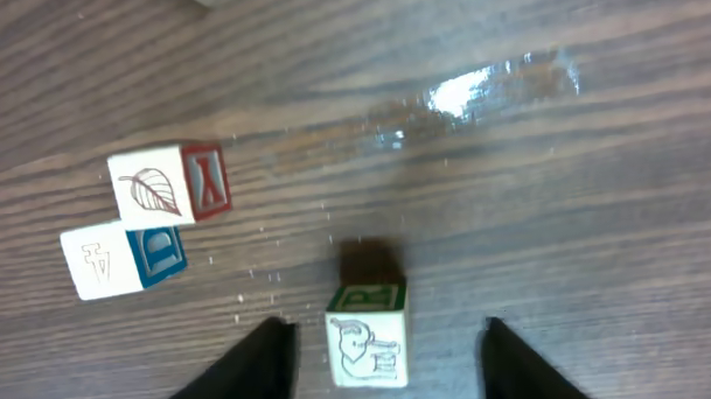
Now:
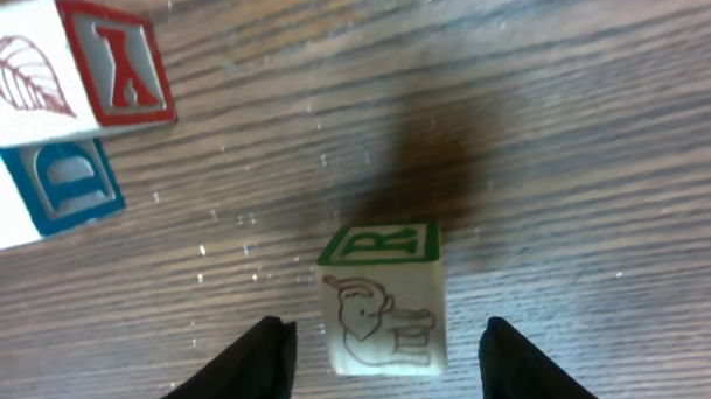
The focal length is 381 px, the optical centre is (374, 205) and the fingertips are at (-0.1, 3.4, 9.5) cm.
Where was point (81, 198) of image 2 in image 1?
[163, 261]
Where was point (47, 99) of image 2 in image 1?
[165, 204]
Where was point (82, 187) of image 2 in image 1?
[164, 253]
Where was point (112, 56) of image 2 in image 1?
[202, 175]
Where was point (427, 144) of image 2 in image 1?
[400, 232]
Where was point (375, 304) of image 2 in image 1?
[362, 338]
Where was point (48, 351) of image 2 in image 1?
[110, 374]
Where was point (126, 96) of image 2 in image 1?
[208, 198]
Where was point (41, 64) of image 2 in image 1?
[165, 184]
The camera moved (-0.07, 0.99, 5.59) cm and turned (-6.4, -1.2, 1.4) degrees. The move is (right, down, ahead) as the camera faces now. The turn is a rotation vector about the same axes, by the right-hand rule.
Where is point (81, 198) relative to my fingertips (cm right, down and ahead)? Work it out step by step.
Match in image 1: (163, 261)
Lens distortion: small
With the camera's turn undone = (163, 261) rotated by (6.4, 1.2, -1.4) degrees = (176, 223)
Parallax in x = 176 - 81 = 95 px
Pixels from centre = 176 - 374 = -198 px
Depth = (focal length * move right - pixels from centre * move ahead) / parallax = (381 * (-0.07) - (-198) * 5.59) / 95 = (-26.67 - (-1106.82)) / 95 = 1080.15 / 95 = 11.4 cm
Right of the camera = (x - centre x) * depth / focal length = (81 - 374) * 11.4 / 381 = -8.8 cm
Down from the camera = (y - centre y) * depth / focal length = (198 - 205) * 11.4 / 381 = -0.2 cm
Offset = (right, down, depth) - fingertips = (-8.8, -0.2, 11.4) - (-0.1, 3.4, 9.5) = (-8.7, -3.6, 1.9) cm
Between the fingers? no
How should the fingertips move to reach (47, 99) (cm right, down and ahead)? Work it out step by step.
Match in image 1: (165, 204)
Lens distortion: small
With the camera's turn undone = (165, 204) rotated by (6.4, 1.2, -1.4) degrees = (174, 167)
Parallax in x = 174 - 47 = 127 px
Pixels from centre = 174 - 374 = -200 px
Depth = (focal length * move right - pixels from centre * move ahead) / parallax = (381 * (-0.07) - (-200) * 5.59) / 127 = (-26.67 - (-1118)) / 127 = 1091.33 / 127 = 8.6 cm
Right of the camera = (x - centre x) * depth / focal length = (47 - 374) * 8.6 / 381 = -7.4 cm
Down from the camera = (y - centre y) * depth / focal length = (99 - 205) * 8.6 / 381 = -2.4 cm
Offset = (right, down, depth) - fingertips = (-7.4, -2.4, 8.6) - (-0.1, 3.4, 9.5) = (-7.3, -5.8, -0.9) cm
Between the fingers? no
